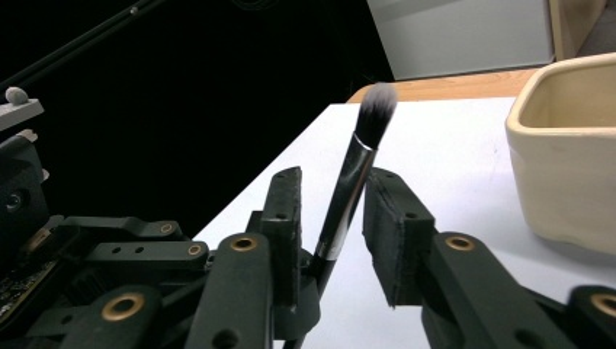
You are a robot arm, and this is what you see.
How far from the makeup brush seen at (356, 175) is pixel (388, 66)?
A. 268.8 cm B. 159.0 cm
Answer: B
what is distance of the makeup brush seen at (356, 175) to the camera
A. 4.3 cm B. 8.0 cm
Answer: B
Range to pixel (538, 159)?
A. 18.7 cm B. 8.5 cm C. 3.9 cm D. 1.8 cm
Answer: A
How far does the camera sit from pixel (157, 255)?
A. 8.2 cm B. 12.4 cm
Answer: B
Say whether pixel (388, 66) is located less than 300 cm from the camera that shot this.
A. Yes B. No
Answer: A
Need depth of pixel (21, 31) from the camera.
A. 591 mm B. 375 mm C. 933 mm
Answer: C
